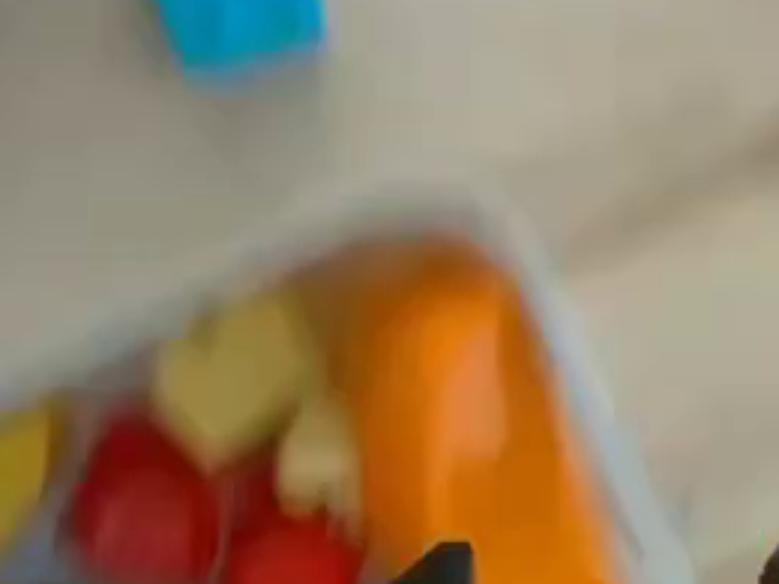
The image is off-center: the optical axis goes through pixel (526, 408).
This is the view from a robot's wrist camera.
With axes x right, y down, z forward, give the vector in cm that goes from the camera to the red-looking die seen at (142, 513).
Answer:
[-7.7, 2.1, 19.5]
